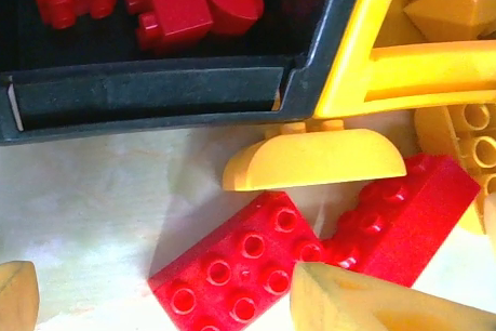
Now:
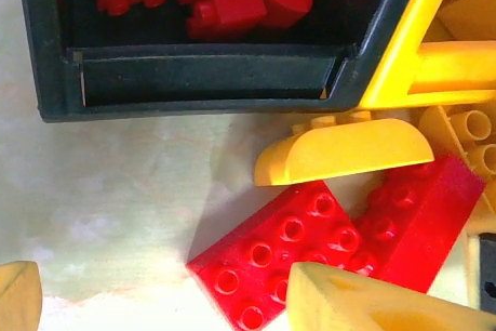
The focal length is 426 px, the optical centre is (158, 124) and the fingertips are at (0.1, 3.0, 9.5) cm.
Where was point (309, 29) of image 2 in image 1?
[262, 36]
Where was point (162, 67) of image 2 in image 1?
[98, 87]
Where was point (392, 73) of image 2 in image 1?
[345, 81]
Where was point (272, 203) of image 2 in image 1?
[235, 216]
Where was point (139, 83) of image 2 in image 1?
[77, 104]
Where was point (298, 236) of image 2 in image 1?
[258, 252]
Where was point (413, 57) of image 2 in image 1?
[365, 64]
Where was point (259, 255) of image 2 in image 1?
[217, 273]
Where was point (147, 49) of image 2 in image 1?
[80, 69]
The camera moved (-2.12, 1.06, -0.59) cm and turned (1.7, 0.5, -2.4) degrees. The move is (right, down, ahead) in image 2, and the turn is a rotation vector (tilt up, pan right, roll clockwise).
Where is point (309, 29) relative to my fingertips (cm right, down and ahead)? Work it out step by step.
Match in image 1: (262, 36)
Lens distortion: small
With the camera's turn undone = (262, 36) rotated by (-1.7, -0.5, 2.4) degrees = (261, 54)
Shift in x = 261 - 309 = -48 px
Pixels from centre = 261 - 158 = 103 px
Depth = (focal length · move right - pixels from centre · move ahead) / shift = (426 · (-2.12) - 103 · (-0.59)) / (-48) = (-903.12 - (-60.77)) / (-48) = -842.35 / (-48) = 17.5 cm
Right of the camera = (x - centre x) · depth / focal length = (309 - 158) · 17.5 / 426 = 6.2 cm
Down from the camera = (y - centre y) · depth / focal length = (29 - 124) · 17.5 / 426 = -3.9 cm
Offset = (right, down, depth) - fingertips = (6.2, -3.9, 17.5) - (0.1, 3.0, 9.5) = (6.1, -6.9, 8.0) cm
Between the fingers? no
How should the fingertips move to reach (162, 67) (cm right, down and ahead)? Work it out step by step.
Match in image 1: (98, 87)
Lens distortion: small
With the camera's turn undone = (98, 87) rotated by (-1.7, -0.5, 2.4) degrees = (96, 97)
Shift in x = 96 - 162 = -66 px
Pixels from centre = 96 - 158 = -62 px
Depth = (focal length · move right - pixels from centre · move ahead) / shift = (426 · (-2.12) - (-62) · (-0.59)) / (-66) = (-903.12 - 36.58) / (-66) = -939.7 / (-66) = 14.2 cm
Right of the camera = (x - centre x) · depth / focal length = (162 - 158) · 14.2 / 426 = 0.1 cm
Down from the camera = (y - centre y) · depth / focal length = (67 - 124) · 14.2 / 426 = -1.9 cm
Offset = (right, down, depth) - fingertips = (0.1, -1.9, 14.2) - (0.1, 3.0, 9.5) = (0.0, -4.9, 4.7) cm
Between the fingers? no
